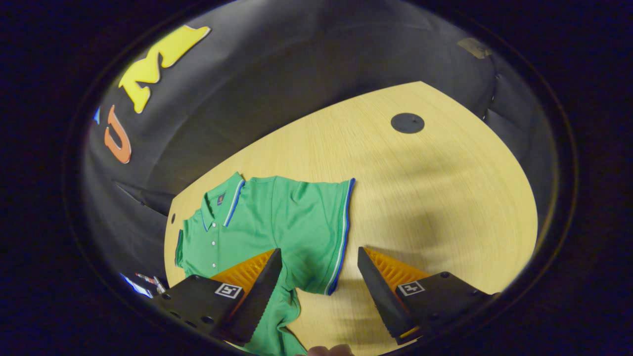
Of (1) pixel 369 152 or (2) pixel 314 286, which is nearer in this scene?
(2) pixel 314 286

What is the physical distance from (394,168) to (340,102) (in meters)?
0.236

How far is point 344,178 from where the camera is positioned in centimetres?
20.7

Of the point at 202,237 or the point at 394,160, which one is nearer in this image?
the point at 394,160

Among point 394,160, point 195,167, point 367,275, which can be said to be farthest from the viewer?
point 195,167

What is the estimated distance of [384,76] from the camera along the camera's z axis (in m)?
0.252

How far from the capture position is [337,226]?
0.174 m

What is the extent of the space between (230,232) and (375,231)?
234 millimetres

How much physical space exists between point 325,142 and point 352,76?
0.604ft

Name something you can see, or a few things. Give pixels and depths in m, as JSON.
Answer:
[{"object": "sleeve", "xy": [316, 232], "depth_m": 0.184}, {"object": "wooden table", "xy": [420, 198], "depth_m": 0.147}]

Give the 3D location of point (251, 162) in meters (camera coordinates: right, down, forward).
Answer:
(-0.149, -0.050, 0.336)

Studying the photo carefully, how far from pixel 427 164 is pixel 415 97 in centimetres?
19.1

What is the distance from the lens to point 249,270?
0.093m

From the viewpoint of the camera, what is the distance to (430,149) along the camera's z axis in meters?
0.168

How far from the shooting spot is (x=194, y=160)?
0.392 meters

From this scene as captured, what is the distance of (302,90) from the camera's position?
279mm

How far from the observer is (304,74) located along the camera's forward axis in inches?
9.57

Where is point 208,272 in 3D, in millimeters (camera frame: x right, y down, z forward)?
(-218, 206, 210)
